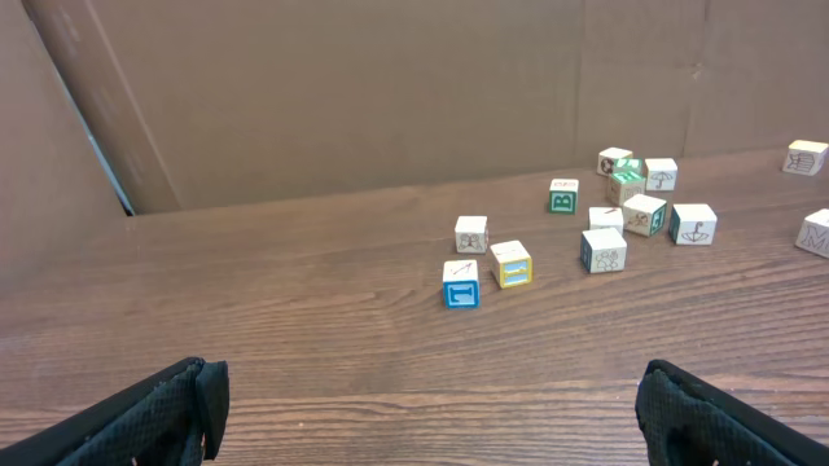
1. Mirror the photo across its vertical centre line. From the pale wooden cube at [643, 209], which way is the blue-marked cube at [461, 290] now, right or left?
right
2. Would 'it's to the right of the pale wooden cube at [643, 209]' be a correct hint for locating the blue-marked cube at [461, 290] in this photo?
no
